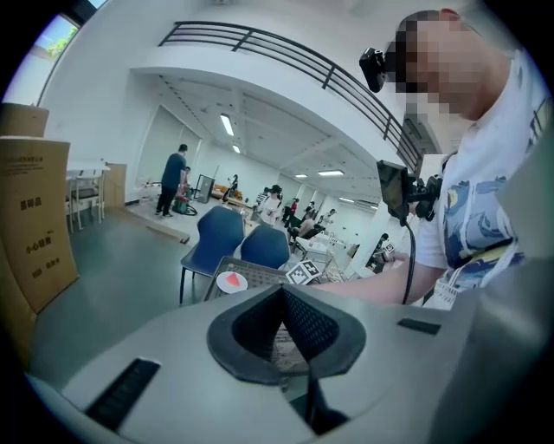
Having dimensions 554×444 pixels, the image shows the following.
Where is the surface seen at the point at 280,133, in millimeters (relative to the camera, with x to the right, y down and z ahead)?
(83, -2085, 2803)

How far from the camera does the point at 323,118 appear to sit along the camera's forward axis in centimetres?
151.3

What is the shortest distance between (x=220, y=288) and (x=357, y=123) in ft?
8.520

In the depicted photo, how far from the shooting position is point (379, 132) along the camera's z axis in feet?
6.295

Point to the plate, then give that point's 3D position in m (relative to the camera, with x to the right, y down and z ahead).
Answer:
[225, 283], at (-0.250, 0.304, 0.571)

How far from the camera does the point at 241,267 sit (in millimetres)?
784

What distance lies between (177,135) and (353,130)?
4761 mm

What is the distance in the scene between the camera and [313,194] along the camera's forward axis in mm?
5648

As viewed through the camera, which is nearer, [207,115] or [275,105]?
[275,105]

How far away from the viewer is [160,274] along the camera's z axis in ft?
3.466

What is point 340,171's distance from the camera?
3193 mm

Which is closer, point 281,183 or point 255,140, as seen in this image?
point 255,140

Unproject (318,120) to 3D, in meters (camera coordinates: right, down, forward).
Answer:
(0.615, -1.499, 1.658)

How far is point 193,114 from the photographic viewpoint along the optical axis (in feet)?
10.073

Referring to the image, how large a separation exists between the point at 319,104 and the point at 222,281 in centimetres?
226.0

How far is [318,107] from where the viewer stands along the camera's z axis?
1.443 m

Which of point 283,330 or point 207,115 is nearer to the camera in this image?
point 283,330

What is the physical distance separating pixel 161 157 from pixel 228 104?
2499mm
